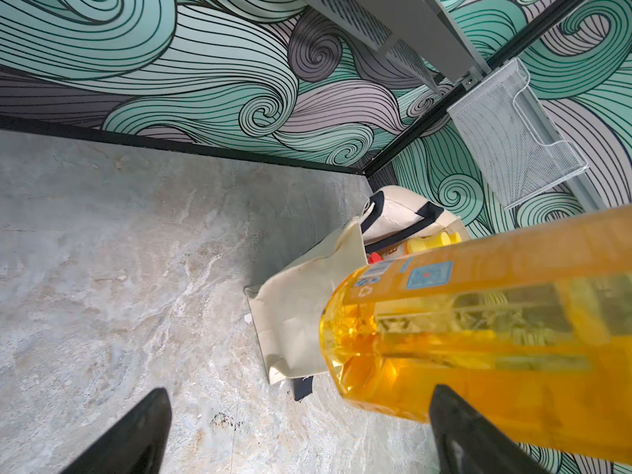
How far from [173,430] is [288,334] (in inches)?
6.91

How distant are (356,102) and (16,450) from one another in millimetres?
749

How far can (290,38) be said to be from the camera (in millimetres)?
448

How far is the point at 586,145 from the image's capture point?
601 millimetres

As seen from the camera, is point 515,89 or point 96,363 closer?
point 96,363

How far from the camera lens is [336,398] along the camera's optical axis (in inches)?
18.76

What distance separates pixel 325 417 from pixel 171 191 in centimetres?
44.1

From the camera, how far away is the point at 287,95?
547 mm

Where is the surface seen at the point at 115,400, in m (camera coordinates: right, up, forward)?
(-0.231, -0.176, 0.290)

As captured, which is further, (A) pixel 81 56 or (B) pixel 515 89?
(B) pixel 515 89

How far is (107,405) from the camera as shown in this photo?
284 millimetres

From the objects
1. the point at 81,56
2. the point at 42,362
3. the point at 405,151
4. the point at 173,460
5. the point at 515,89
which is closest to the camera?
the point at 42,362

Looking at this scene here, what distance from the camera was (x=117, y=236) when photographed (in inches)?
14.24

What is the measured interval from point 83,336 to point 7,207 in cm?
17.3

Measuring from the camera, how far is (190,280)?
401mm

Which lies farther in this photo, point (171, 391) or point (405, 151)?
point (405, 151)

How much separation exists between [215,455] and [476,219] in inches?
30.34

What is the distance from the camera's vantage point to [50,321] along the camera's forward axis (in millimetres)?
283

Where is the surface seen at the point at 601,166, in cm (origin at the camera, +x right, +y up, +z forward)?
(58.2, 13.5, 58.9)

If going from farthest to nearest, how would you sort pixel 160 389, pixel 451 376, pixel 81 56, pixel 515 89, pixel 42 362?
pixel 515 89 → pixel 81 56 → pixel 42 362 → pixel 451 376 → pixel 160 389

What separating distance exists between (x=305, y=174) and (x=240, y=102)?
239mm

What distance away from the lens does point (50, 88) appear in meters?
0.346

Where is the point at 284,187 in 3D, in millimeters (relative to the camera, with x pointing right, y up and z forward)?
(-77, 108, 629)
